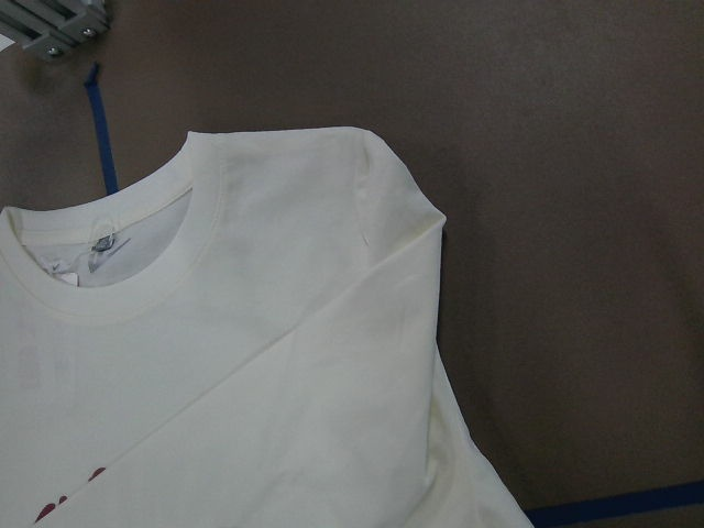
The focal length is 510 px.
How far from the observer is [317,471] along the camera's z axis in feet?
0.963

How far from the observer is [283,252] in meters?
0.314

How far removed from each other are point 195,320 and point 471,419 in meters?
0.181

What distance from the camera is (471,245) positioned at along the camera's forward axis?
0.917 feet

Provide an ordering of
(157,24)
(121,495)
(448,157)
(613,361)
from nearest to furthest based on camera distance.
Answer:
(613,361)
(448,157)
(121,495)
(157,24)

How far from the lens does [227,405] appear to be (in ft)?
1.036

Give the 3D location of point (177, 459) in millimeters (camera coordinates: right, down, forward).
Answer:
(-112, 125, 323)

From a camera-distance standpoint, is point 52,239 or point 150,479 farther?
point 52,239

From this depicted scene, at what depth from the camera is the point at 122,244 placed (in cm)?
35.1

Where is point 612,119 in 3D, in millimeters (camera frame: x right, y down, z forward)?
(134, -74, 262)

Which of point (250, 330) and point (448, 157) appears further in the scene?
point (250, 330)

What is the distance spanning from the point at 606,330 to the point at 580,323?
0.041 ft

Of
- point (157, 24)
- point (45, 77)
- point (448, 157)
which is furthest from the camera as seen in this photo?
point (45, 77)

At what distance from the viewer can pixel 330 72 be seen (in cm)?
31.5

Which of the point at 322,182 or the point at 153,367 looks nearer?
the point at 322,182

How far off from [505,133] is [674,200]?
90mm

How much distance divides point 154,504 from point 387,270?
8.45 inches

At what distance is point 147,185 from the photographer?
349mm

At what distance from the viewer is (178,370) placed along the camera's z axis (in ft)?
1.080

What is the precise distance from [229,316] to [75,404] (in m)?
0.135

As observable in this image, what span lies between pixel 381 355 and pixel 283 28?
21.6cm

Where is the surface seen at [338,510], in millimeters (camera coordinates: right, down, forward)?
(-9, 140, 286)

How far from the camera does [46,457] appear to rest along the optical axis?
35.6cm
